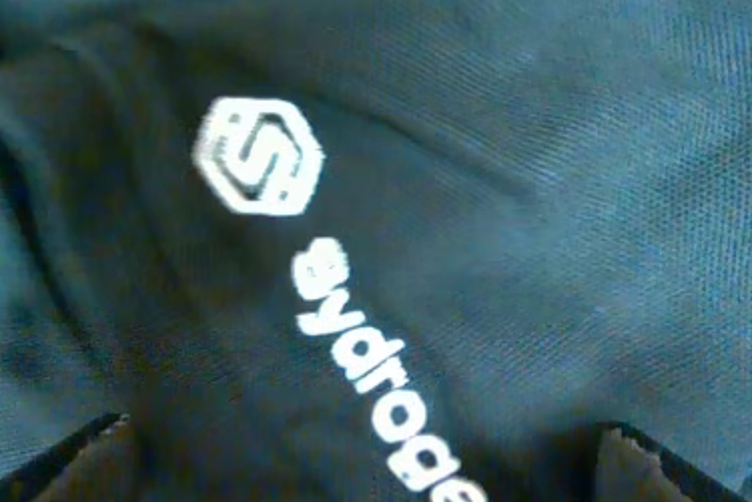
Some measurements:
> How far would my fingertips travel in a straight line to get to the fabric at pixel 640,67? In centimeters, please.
roughly 6.9 cm
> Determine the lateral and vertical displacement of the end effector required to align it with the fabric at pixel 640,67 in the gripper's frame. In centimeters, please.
right by 4.0 cm / up by 5.0 cm
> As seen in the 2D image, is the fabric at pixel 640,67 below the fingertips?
no
